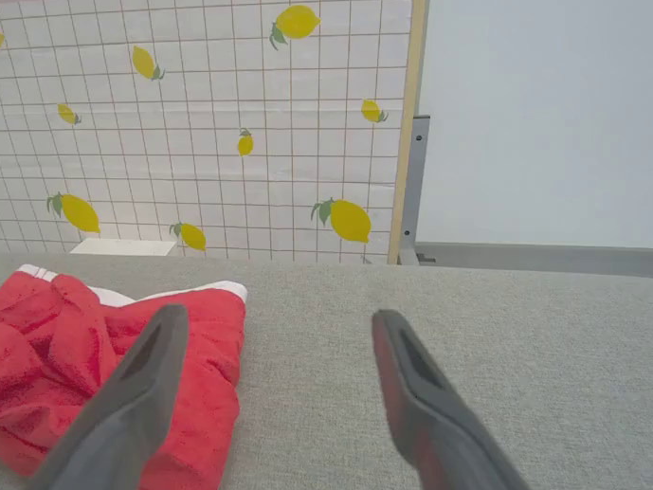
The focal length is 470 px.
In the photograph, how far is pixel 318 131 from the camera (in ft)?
2.908

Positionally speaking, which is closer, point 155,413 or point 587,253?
point 155,413

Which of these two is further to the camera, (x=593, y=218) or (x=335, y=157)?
(x=593, y=218)

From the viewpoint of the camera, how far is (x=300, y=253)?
99.5 centimetres

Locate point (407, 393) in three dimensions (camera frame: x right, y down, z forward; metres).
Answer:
(0.014, 0.027, 0.085)

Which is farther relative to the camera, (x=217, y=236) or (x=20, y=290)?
(x=217, y=236)

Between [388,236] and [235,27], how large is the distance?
0.479 meters

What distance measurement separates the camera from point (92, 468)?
60 millimetres

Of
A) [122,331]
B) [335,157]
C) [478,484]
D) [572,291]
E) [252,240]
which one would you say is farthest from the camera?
[252,240]

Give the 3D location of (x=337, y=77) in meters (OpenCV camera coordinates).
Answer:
(0.016, -0.291, 0.845)

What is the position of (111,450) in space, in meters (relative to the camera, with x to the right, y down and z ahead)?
(-0.032, 0.031, 0.064)

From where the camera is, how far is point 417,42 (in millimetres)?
819

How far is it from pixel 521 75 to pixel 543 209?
0.981 ft

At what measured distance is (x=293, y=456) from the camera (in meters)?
0.234

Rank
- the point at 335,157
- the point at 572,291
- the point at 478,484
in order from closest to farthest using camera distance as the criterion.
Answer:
1. the point at 478,484
2. the point at 572,291
3. the point at 335,157

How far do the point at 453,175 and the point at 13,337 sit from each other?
3.296 feet

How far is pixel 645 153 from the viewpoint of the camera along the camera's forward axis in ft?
3.462

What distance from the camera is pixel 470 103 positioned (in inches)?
40.54

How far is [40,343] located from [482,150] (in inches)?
39.52

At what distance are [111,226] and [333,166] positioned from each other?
1.672ft

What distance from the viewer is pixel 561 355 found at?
32.4 cm

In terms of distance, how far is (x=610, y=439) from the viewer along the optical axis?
0.848ft

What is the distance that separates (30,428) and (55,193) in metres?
0.934
